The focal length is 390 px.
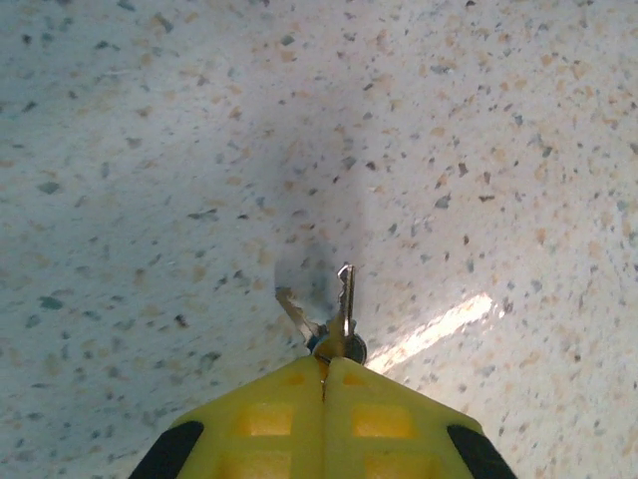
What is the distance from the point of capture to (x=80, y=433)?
93 mm

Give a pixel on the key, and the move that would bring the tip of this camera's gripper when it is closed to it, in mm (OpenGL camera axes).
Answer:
(344, 299), offset (5, 19, -4)

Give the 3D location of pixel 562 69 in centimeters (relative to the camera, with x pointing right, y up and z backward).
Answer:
(6.4, 4.4, -10.0)

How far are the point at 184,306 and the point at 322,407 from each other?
43 millimetres

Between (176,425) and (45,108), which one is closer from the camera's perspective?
(176,425)

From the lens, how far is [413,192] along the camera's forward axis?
0.10 m

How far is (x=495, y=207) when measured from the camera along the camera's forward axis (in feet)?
0.33

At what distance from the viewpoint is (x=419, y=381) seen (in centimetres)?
10.4

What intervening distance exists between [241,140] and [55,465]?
0.297 feet

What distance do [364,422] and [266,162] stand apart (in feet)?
0.20

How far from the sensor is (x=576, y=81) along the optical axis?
10.1 centimetres

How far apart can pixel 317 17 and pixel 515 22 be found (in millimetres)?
51

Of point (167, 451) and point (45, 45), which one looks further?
point (45, 45)

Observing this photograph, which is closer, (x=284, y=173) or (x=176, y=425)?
(x=176, y=425)

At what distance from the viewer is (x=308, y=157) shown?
94mm

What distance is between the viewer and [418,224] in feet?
0.33

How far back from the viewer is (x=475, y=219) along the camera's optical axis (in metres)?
0.10

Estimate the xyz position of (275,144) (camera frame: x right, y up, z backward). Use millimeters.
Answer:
(-10, 23, -92)
